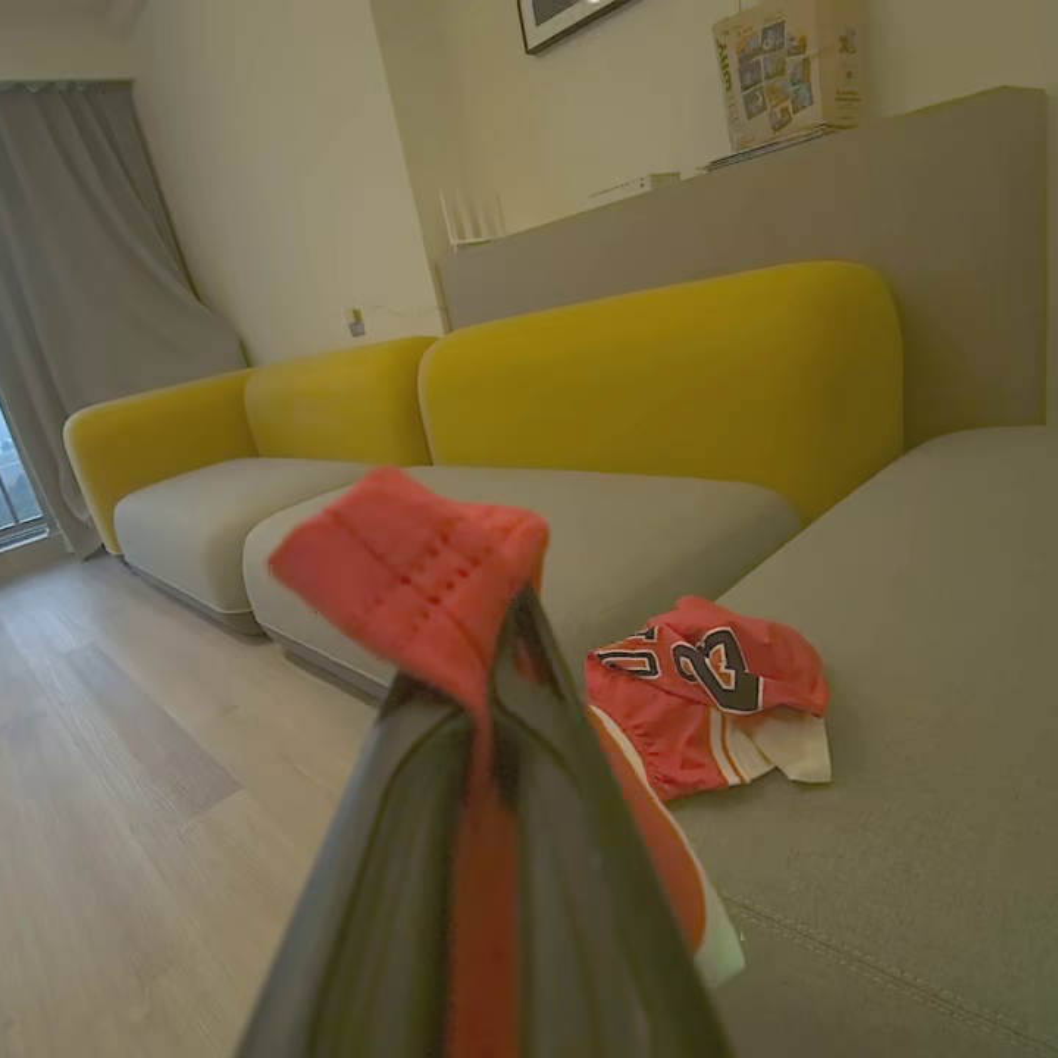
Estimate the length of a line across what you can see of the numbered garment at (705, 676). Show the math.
True span ≈ 13.5 cm
Opposite edges: (697, 599), (718, 789)
Apparent span = sqrt((718 - 697)^2 + (789 - 599)^2) = 191 px
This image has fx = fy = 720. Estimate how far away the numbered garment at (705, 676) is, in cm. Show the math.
Distance = focal length * true span / apparent span = 720 * 13.5 / 191 = 50.9 cm
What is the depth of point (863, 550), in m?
0.819
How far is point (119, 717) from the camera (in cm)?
166.4
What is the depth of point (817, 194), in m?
1.322
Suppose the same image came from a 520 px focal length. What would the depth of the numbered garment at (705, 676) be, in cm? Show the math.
Distance = focal length * true span / apparent span = 520 * 13.5 / 191 = 36.8 cm
